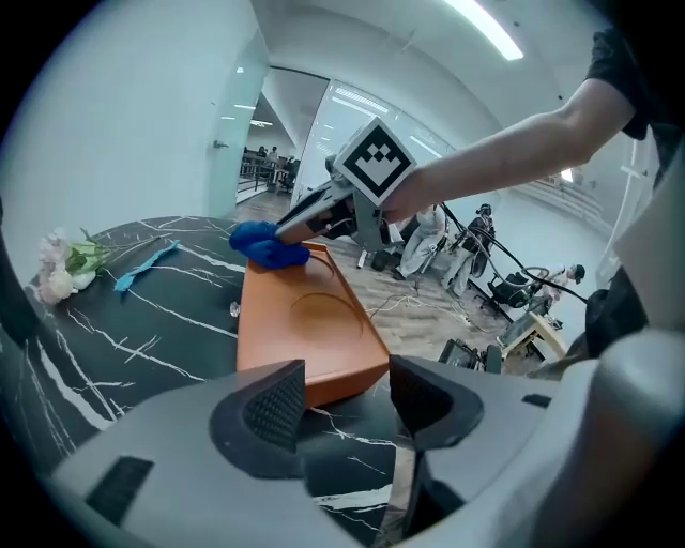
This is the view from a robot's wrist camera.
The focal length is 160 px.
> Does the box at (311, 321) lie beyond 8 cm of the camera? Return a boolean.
true
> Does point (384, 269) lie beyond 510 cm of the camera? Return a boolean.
false
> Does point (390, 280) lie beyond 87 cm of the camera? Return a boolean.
true
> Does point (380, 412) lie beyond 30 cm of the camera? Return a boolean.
false
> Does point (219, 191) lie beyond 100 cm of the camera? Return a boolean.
true
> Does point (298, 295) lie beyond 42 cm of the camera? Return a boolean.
false
